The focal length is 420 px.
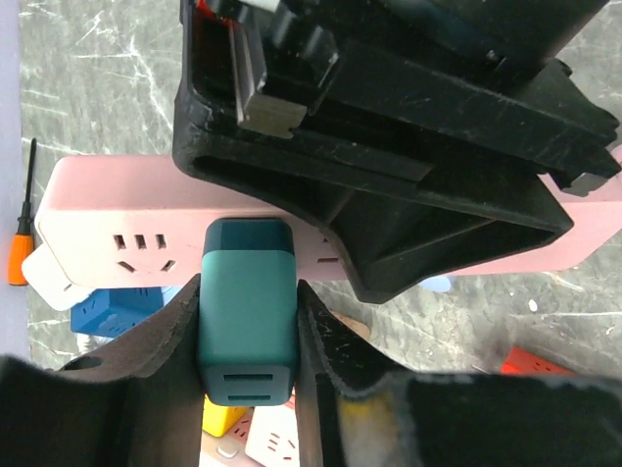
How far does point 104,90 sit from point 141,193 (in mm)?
420

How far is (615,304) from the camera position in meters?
0.302

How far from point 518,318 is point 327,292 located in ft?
0.482

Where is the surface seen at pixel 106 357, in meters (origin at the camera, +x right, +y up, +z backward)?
(-0.038, -0.023, -0.075)

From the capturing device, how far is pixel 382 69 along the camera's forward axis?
0.066 m

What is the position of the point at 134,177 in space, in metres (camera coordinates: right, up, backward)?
(-0.054, 0.017, -0.125)

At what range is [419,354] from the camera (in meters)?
0.347

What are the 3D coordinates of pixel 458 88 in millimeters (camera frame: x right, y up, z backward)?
(24, 24, -72)

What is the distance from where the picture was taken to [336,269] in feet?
0.511

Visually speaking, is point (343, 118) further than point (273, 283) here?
No

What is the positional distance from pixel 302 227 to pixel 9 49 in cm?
58.6

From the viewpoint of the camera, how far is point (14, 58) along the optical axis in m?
0.513

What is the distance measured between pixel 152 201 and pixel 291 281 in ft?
0.154

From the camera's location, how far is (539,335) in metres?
0.318

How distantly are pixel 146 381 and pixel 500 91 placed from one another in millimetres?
77

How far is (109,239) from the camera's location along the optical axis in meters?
0.124

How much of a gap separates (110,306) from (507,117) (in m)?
0.343

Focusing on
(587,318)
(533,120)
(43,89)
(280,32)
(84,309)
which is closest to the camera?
(280,32)

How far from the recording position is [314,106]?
6.3 cm

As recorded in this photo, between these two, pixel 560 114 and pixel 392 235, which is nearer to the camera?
pixel 560 114

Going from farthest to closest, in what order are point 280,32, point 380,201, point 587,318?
point 587,318 > point 380,201 > point 280,32

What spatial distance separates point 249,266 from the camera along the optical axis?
11.5 cm

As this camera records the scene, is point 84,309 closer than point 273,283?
No
